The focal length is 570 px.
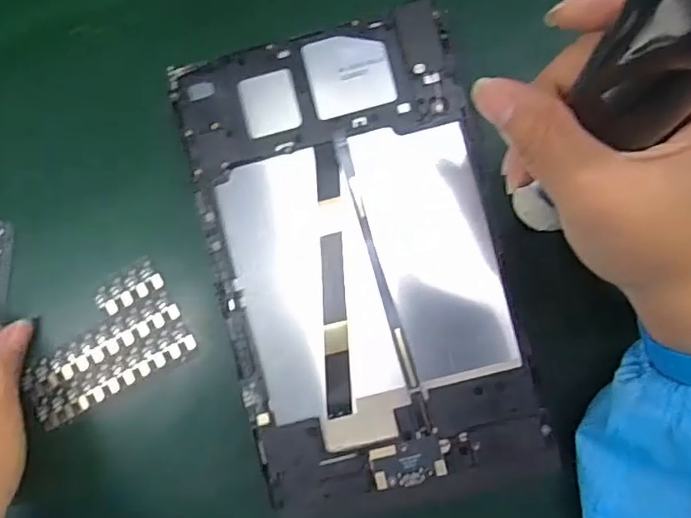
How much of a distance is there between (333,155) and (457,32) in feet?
0.331

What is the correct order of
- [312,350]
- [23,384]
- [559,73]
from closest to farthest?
[559,73] < [312,350] < [23,384]

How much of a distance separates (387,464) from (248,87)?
21.1cm

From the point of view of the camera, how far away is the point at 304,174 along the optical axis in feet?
0.984

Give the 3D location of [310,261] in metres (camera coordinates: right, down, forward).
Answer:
(-0.018, 0.001, 0.298)

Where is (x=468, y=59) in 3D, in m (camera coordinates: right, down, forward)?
(0.069, -0.111, 0.316)

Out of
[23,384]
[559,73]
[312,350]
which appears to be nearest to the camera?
[559,73]

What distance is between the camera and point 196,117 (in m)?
0.305

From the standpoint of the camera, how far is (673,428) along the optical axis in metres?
0.240

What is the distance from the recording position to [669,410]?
242 millimetres

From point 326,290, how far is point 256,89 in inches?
4.44

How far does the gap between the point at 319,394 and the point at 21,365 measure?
0.555ft

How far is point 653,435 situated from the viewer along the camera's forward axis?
0.246 m

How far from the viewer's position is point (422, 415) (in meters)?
0.293

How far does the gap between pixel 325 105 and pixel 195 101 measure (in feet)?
0.225

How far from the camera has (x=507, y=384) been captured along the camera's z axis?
28.9 centimetres

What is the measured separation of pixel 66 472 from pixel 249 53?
27.3 centimetres

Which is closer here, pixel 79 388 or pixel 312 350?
pixel 312 350

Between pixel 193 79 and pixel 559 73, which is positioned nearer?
pixel 559 73

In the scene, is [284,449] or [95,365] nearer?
[284,449]

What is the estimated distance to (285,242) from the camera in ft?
0.987

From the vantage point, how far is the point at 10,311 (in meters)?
0.339

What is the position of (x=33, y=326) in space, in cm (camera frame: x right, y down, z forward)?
(-17.9, 3.9, 33.5)
